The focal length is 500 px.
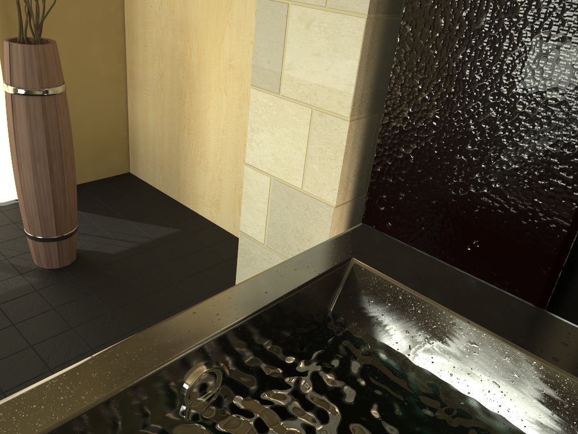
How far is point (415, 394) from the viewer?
3.16ft

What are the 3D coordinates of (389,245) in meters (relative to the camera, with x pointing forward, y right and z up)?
(1.24, 0.25, -0.09)

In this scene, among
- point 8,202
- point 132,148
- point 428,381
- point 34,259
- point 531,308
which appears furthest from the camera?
point 132,148

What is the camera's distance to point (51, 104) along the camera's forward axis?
1942 millimetres

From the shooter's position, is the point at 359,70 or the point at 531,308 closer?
the point at 531,308

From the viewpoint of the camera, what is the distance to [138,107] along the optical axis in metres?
3.01

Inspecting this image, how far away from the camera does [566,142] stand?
3.95ft

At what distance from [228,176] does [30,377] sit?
1.30 meters

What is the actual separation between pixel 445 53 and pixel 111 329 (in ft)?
5.06

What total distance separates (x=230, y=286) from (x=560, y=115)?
153 centimetres

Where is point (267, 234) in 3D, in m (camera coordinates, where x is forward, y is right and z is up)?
(2.01, -0.09, -0.10)

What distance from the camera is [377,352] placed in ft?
3.47

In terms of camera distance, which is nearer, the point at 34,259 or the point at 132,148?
the point at 34,259

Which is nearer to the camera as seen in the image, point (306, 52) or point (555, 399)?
point (555, 399)

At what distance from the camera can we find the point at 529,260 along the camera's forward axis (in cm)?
134

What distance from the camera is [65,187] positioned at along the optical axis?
6.93ft

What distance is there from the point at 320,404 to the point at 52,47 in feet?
5.50

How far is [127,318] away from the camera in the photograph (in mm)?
2015

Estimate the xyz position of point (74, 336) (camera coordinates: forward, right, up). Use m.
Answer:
(1.89, -0.81, -0.48)

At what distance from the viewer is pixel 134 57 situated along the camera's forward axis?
2.90 meters

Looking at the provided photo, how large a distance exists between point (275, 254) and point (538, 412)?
123 centimetres

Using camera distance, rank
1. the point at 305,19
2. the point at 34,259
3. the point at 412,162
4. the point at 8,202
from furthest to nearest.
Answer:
the point at 8,202, the point at 34,259, the point at 305,19, the point at 412,162

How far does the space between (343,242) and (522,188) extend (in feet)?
1.63
